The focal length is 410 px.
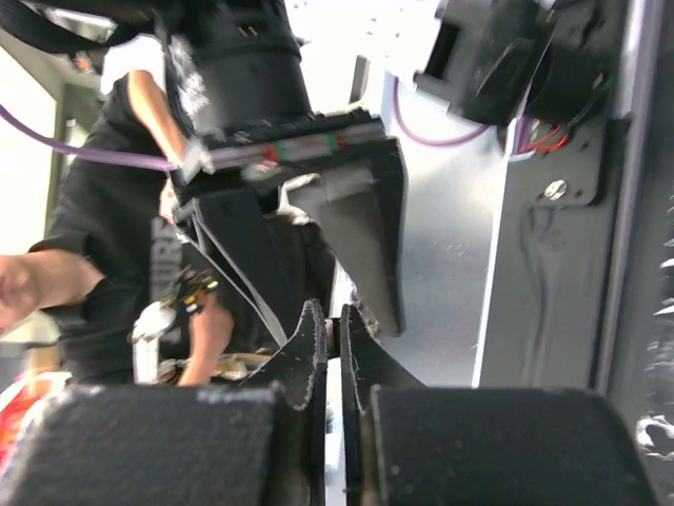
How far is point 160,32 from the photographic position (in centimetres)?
17.7

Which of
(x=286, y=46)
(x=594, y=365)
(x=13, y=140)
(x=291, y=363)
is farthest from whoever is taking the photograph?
(x=13, y=140)

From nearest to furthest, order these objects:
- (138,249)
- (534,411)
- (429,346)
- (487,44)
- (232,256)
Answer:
1. (534,411)
2. (232,256)
3. (487,44)
4. (429,346)
5. (138,249)

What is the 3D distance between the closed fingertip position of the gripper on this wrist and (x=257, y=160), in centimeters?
6.3

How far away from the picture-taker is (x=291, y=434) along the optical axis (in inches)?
1.98

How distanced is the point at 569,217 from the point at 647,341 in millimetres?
116

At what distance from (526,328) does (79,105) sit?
19.727 feet

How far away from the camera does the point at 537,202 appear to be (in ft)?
1.259

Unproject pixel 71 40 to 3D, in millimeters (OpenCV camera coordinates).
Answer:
(-109, -87, 164)

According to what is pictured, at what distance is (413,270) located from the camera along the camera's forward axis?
0.584m

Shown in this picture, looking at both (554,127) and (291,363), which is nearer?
(291,363)

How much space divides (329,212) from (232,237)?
0.190ft

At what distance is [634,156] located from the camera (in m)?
0.312

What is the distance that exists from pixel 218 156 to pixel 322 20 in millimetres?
286

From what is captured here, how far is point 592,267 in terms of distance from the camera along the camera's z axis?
1.092 feet

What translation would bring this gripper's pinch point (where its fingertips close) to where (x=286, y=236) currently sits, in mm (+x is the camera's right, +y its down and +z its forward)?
(-127, -69, 834)

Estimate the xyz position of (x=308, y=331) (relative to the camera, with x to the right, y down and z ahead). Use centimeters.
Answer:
(-0.9, 2.0, 11.3)

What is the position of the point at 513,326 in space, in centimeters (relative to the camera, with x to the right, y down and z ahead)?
(16.9, 6.7, 40.2)

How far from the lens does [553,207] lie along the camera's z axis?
1.210ft

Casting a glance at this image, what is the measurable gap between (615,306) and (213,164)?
31.5cm

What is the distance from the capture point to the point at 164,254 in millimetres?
1023

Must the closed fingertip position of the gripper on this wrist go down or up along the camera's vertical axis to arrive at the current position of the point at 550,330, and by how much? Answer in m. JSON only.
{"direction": "down", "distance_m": 0.045}

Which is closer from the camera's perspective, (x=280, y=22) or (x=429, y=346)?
(x=280, y=22)

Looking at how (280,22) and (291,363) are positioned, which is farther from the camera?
(280,22)

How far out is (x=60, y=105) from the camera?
15.982 feet

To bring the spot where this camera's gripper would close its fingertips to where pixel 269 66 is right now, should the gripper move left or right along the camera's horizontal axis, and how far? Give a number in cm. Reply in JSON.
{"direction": "left", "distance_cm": 2.9}

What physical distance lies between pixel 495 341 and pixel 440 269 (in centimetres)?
12.8
